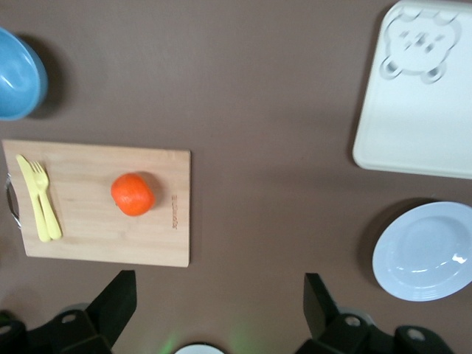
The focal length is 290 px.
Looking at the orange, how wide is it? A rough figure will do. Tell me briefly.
That'd be about 6 cm.
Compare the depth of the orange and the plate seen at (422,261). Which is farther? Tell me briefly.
The plate, I'd say.
